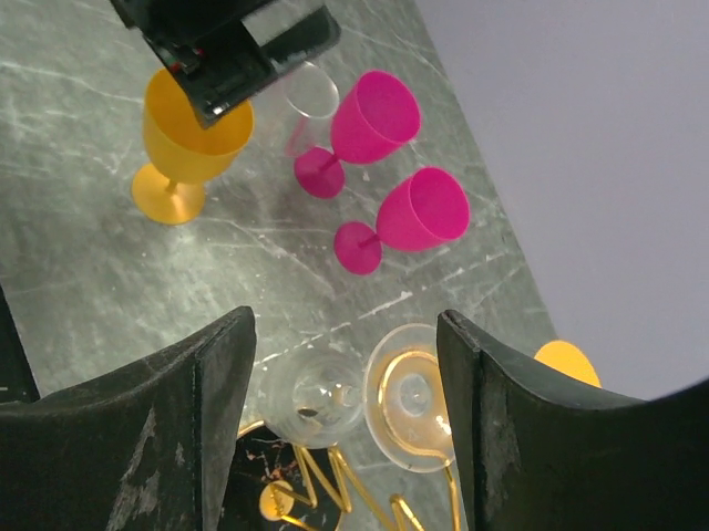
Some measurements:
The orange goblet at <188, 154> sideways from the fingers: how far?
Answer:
0.129 m left.
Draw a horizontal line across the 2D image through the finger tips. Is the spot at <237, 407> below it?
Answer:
Yes.
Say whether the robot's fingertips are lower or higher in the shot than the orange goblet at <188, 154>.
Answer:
Lower.
